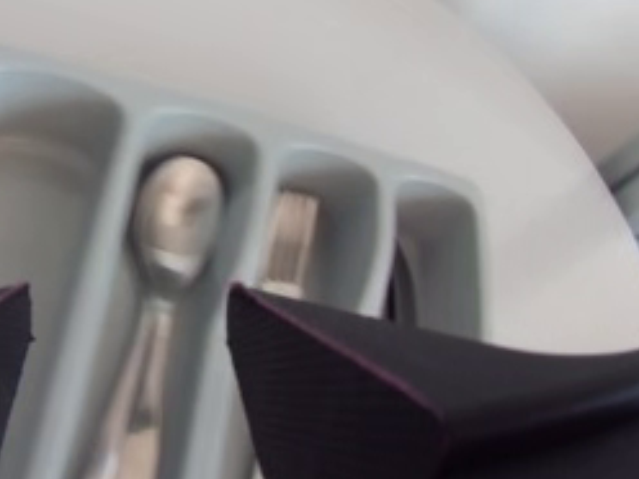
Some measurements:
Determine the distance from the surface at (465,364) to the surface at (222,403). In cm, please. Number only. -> 19.4
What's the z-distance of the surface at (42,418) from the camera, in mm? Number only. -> 189
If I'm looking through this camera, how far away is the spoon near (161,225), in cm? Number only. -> 27.0
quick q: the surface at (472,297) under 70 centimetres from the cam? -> yep
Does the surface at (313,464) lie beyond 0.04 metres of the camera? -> yep
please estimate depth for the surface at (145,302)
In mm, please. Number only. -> 270
